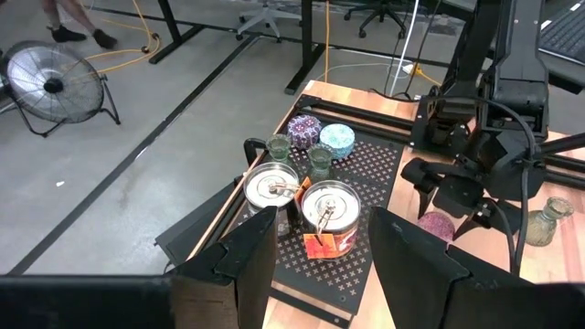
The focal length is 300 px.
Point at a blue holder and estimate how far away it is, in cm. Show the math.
Location: (337, 138)
Opposite edges: (324, 126), (350, 152)
Size in the image = sqrt((350 - 324)^2 + (152 - 126)^2) = 37 px
Physical size: about 6.7 cm
Distance = focal length * physical size / size in the image = 300 * 6.7 / 37 = 54.3 cm
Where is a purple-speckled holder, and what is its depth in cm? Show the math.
Location: (303, 130)
Opposite edges: (297, 148), (308, 115)
Size in the image = sqrt((308 - 297)^2 + (148 - 115)^2) = 35 px
Physical size: about 6.8 cm
Distance = focal length * physical size / size in the image = 300 * 6.8 / 35 = 58.3 cm
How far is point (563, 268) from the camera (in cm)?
53.2
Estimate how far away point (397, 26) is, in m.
2.972
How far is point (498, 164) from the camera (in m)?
0.362
